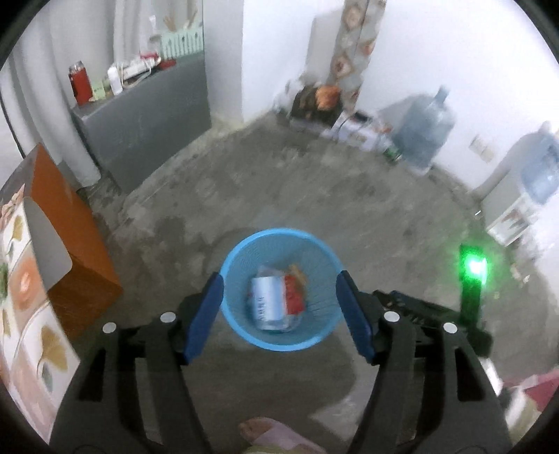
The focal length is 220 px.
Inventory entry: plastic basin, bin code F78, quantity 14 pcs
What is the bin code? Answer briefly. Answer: F78
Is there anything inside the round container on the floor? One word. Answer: Yes
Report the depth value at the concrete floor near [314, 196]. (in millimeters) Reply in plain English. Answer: From where the picture was taken, the concrete floor near [314, 196] is about 811 mm away.
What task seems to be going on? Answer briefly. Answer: Putting items in or taking them from a basin
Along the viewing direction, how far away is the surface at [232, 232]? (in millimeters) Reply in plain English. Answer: The surface at [232, 232] appears at a camera distance of 706 mm.
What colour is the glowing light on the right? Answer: Green
